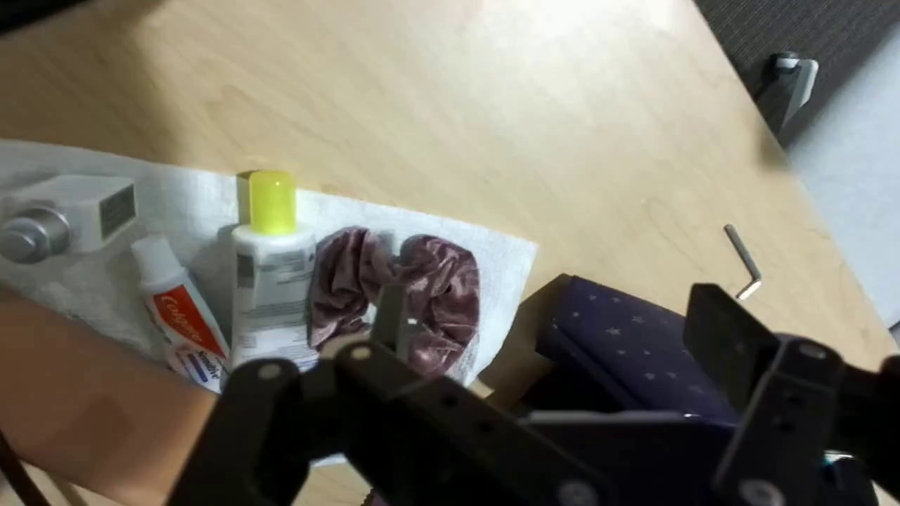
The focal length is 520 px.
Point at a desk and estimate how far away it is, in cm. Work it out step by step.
Pixel: (562, 119)
Edge pixels: (30, 27), (803, 189)
Span in pixels = √((803 − 30)² + (189 − 27)²) = 790 px
Real span ≈ 45.4 cm
Depth = focal length × real span ÷ span in pixels = 520 × 45.4 ÷ 790 = 29.9 cm
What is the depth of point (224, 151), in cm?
26.4
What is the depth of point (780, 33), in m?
1.108
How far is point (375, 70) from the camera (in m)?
0.269
